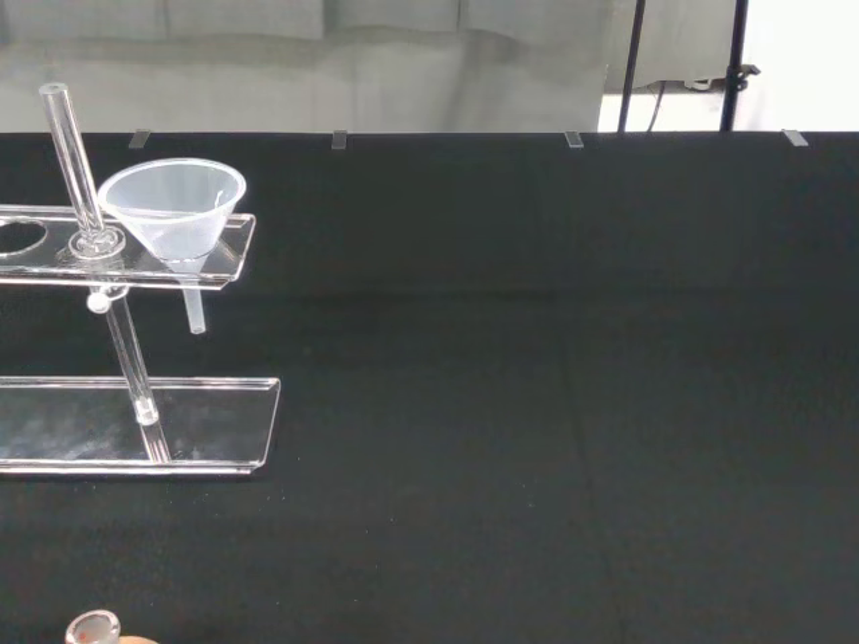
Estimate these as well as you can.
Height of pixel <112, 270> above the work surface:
17.6 centimeters
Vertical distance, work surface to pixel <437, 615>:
0.0 centimeters
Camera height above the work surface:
49.4 centimeters
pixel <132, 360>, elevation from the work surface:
7.5 centimeters
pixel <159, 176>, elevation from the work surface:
21.0 centimeters
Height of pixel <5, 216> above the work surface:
18.2 centimeters
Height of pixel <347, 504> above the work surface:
0.0 centimeters
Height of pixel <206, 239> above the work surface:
19.5 centimeters
